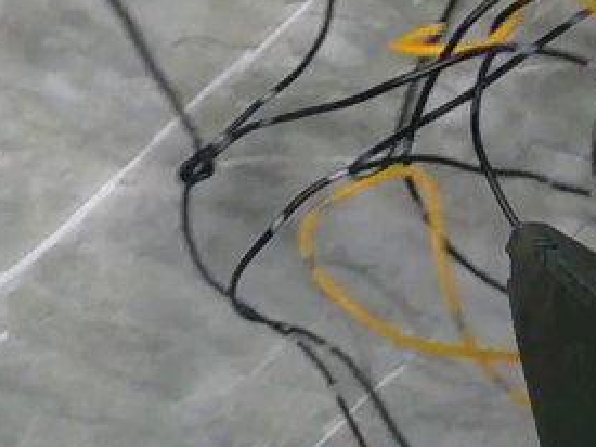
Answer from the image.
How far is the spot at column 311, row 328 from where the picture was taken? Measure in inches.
I'd say 8.6 in.
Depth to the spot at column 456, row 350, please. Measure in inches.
It's about 8.5 in away.
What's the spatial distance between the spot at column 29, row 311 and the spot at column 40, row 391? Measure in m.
Roughly 0.020 m in a straight line.
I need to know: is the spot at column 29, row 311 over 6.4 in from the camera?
Yep.
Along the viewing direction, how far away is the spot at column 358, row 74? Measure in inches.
Looks like 7.9 in.
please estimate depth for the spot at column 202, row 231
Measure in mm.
Depth: 215 mm.
